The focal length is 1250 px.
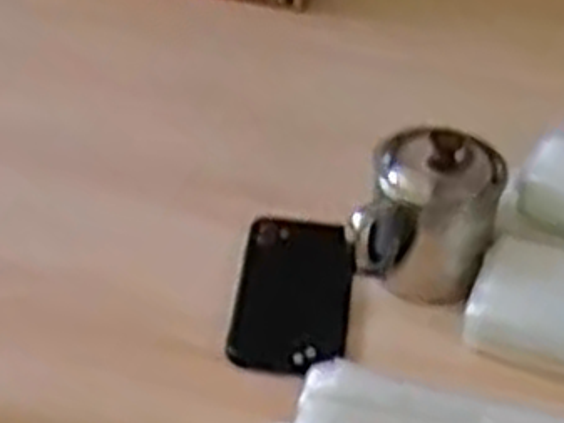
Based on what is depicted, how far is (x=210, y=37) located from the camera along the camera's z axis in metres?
1.084

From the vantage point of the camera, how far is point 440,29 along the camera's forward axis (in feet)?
3.779

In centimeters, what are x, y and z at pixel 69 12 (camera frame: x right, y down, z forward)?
(-17.5, -16.4, 104.3)

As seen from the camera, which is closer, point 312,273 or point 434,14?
point 312,273

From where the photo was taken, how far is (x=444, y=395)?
2.485ft

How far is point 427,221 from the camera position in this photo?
0.833 meters

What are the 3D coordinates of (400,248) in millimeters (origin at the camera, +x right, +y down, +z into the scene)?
(81, 25, 849)

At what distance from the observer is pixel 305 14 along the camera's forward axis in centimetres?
114.6

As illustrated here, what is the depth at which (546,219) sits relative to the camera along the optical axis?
0.832 m

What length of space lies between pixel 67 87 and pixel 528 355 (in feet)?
1.362

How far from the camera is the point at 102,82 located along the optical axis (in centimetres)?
98.5

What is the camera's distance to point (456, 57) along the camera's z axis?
44.65 inches

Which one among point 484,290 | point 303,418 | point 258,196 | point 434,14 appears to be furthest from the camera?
point 434,14

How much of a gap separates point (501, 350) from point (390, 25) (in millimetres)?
440

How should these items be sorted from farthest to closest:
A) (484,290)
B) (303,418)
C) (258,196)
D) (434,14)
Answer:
1. (434,14)
2. (258,196)
3. (484,290)
4. (303,418)

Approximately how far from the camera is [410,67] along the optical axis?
43.63 inches

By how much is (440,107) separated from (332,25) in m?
0.134

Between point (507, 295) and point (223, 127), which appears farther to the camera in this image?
point (223, 127)

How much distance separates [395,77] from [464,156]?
271mm

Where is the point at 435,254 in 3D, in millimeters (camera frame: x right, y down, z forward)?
(104, 29, 836)

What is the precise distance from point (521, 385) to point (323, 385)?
5.01 inches

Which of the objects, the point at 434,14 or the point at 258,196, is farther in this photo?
the point at 434,14

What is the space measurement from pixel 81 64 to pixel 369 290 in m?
0.311
